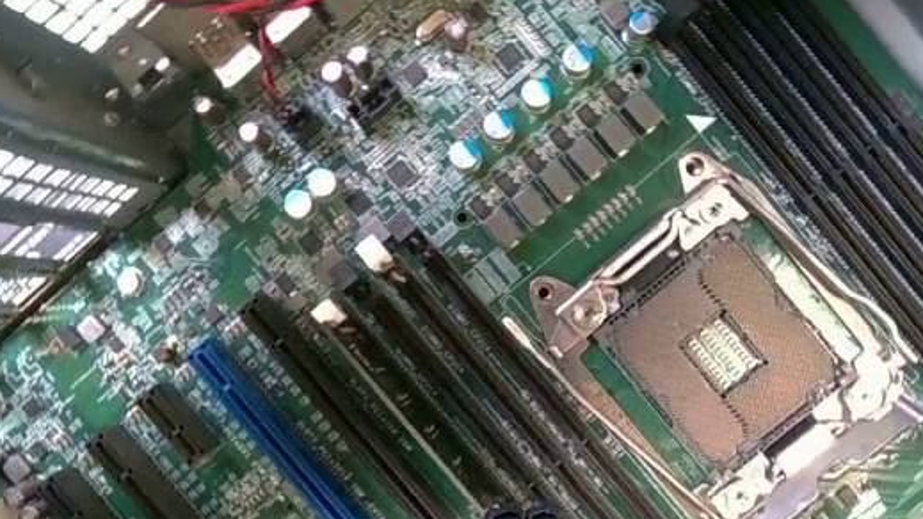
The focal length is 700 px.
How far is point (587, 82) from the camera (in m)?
0.202
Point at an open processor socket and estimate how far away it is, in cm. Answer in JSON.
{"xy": [724, 343], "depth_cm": 20.5}
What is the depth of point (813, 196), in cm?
19.8
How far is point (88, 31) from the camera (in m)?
0.161
